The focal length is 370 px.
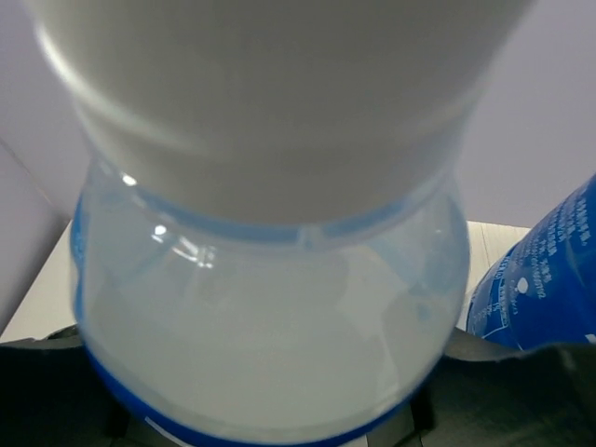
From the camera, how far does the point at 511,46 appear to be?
298 mm

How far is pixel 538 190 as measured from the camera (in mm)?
428

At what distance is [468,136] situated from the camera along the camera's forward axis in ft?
1.245

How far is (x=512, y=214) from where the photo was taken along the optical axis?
18.57 inches

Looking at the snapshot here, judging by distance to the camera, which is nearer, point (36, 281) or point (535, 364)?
point (535, 364)

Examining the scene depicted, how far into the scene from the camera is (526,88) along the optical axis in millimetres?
325

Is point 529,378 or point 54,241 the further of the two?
point 54,241

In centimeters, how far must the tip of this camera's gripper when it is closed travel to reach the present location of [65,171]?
53.2

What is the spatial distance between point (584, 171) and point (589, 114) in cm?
8.4

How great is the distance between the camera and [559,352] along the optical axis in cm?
3.2

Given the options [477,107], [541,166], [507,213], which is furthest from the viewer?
[507,213]

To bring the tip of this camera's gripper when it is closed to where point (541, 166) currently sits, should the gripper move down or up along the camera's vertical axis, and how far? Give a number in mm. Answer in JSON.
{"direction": "up", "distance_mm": 83}

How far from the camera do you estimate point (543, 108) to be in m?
0.340

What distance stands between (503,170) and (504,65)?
0.137 metres

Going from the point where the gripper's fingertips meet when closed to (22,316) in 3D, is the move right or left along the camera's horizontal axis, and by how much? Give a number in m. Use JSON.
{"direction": "left", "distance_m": 0.416}

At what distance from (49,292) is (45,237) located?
10.5 cm

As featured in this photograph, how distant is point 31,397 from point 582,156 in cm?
48.2

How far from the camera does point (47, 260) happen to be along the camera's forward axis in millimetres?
608

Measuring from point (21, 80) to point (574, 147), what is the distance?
60.4 cm

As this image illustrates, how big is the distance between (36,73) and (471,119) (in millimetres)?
467

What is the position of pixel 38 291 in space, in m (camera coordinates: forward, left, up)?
(0.578, 0.414, -0.104)

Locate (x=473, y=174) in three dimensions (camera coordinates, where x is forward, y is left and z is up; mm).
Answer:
(424, -207, 60)

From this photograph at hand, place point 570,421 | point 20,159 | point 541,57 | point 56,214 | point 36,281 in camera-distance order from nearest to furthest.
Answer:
1. point 570,421
2. point 541,57
3. point 20,159
4. point 36,281
5. point 56,214

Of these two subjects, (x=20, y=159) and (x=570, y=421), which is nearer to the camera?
(x=570, y=421)

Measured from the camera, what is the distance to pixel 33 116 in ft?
1.494

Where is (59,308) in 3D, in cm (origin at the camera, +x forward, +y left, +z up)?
(56.2, 37.0, -12.9)

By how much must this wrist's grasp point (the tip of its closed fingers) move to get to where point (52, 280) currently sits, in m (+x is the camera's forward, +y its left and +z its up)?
(0.438, 0.392, -0.072)
